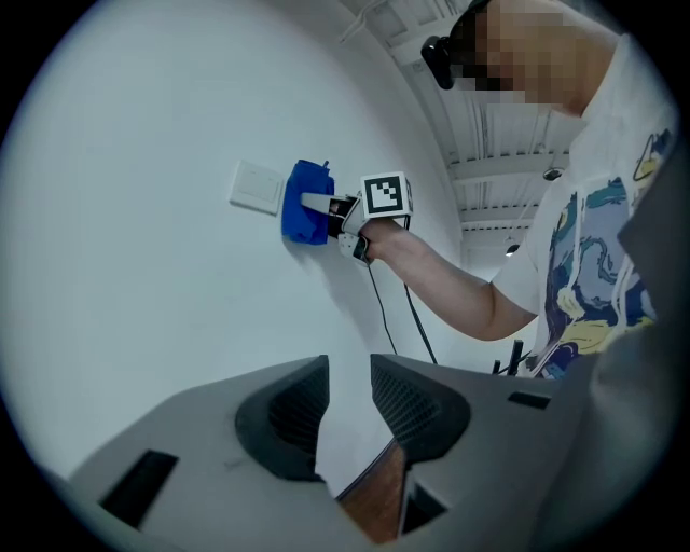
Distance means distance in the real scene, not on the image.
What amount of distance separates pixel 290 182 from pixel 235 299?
0.23m

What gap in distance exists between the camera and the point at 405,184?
212mm

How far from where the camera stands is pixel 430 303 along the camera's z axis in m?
0.27

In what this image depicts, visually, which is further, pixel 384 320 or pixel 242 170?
pixel 384 320

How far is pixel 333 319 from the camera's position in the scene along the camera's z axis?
0.39 metres

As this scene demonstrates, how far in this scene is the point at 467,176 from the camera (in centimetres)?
187.8

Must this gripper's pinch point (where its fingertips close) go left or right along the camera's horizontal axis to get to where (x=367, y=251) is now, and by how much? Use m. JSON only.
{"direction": "right", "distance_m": 0.029}

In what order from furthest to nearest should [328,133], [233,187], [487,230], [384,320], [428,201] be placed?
1. [487,230]
2. [428,201]
3. [384,320]
4. [328,133]
5. [233,187]

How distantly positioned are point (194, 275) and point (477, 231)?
5508mm

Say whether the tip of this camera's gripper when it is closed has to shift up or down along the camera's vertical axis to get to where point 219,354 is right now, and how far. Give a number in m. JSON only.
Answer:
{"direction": "down", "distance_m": 0.071}

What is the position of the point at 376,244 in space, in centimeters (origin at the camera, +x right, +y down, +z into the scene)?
(5.2, -5.3, 27.2)

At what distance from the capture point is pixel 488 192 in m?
2.42

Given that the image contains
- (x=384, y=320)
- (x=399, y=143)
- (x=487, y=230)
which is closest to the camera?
(x=384, y=320)

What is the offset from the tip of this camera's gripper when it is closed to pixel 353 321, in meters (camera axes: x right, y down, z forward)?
(0.011, 0.075, 0.329)

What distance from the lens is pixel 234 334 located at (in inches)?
8.85

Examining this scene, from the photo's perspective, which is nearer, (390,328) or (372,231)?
(372,231)

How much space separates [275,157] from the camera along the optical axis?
268mm

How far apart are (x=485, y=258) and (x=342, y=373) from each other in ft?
17.09

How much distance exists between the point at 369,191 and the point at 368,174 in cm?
36.9

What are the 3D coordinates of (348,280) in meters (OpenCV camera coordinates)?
(0.007, 0.015, 0.430)

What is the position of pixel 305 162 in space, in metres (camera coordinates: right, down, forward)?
(-0.077, -0.215, 0.268)

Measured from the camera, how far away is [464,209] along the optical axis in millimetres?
3409

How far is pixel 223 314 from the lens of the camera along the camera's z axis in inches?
8.46

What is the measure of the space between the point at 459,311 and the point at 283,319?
32.1 centimetres

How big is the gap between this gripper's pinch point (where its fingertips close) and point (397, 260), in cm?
19.1

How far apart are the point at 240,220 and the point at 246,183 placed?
0.212 ft

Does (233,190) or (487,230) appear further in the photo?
(487,230)
